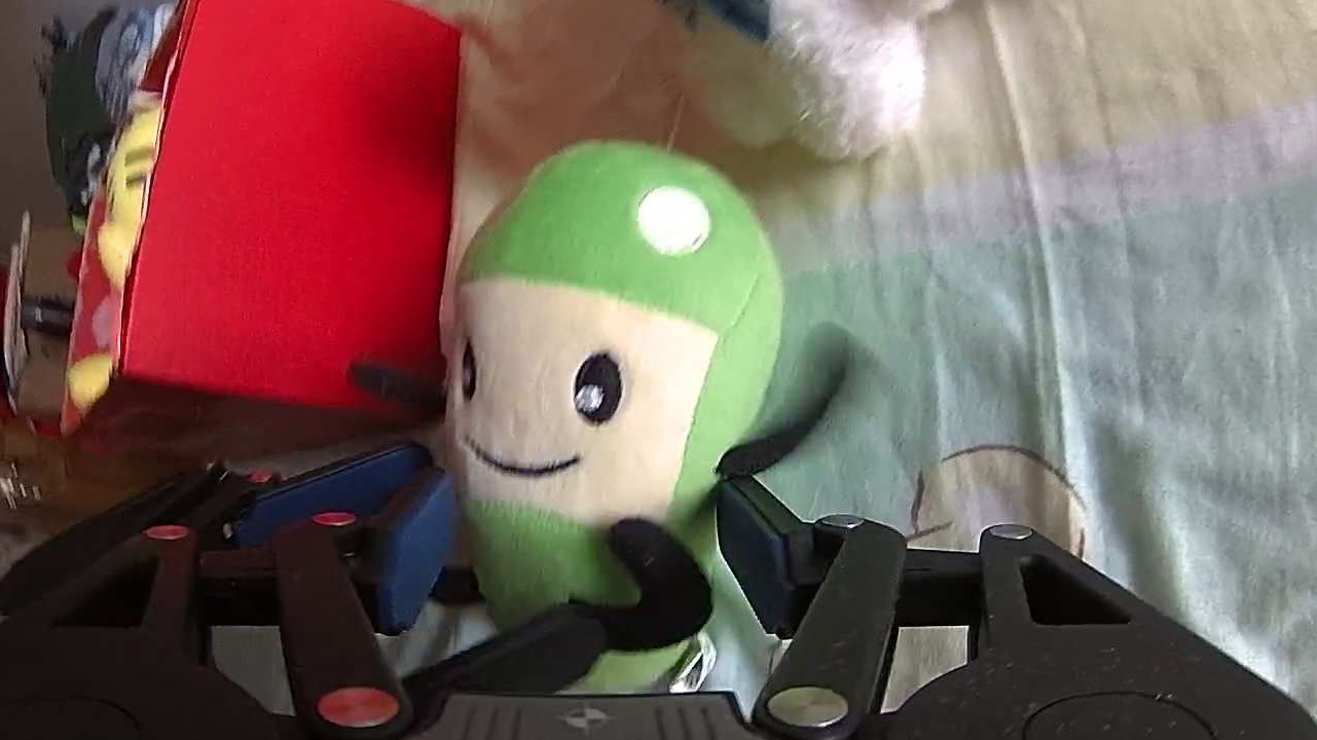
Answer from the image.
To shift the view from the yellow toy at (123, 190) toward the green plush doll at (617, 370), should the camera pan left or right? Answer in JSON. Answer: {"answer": "right"}
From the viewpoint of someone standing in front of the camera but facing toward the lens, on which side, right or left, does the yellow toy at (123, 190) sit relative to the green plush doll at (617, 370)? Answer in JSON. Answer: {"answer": "right"}
